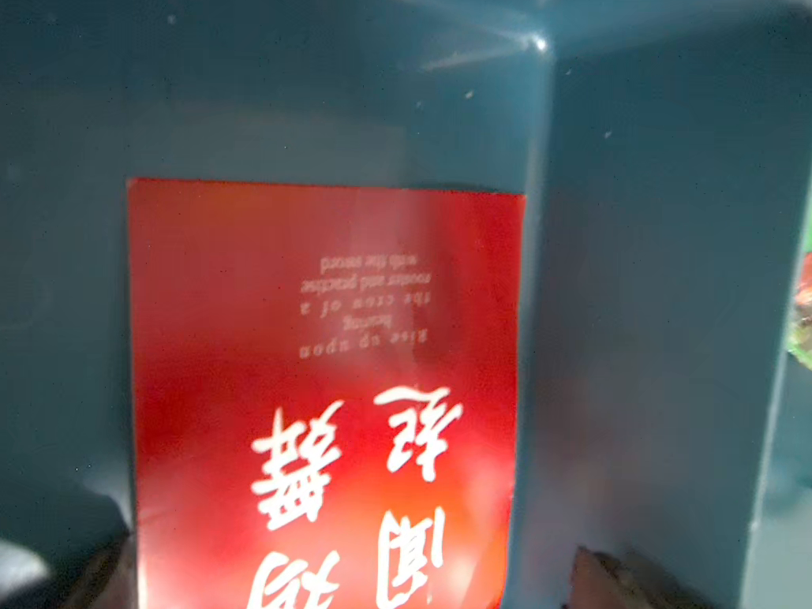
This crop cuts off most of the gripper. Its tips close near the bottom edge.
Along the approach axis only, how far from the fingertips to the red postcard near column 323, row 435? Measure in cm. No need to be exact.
around 2 cm
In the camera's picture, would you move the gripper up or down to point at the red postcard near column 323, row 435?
up
